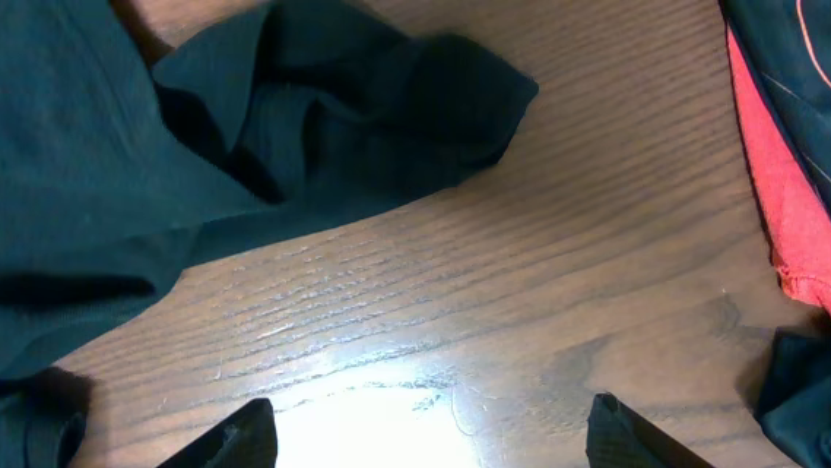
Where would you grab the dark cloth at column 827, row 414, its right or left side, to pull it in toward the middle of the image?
Left.
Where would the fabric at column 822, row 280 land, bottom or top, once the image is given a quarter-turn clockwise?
Bottom.
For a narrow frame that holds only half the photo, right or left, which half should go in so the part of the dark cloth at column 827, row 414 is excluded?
Left.
